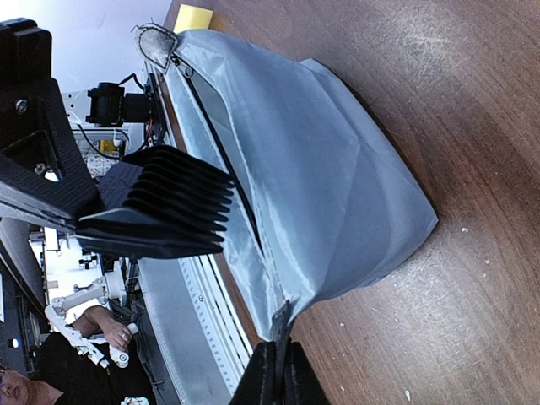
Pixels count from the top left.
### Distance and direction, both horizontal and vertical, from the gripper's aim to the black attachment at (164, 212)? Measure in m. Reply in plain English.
In the wrist camera view, aligning the jaws with the black attachment at (164, 212) takes a move of 0.04 m left and 0.05 m up.

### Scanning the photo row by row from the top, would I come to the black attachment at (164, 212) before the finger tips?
Yes.

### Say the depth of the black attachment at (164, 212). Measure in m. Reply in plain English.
The black attachment at (164, 212) appears at a camera distance of 0.09 m.

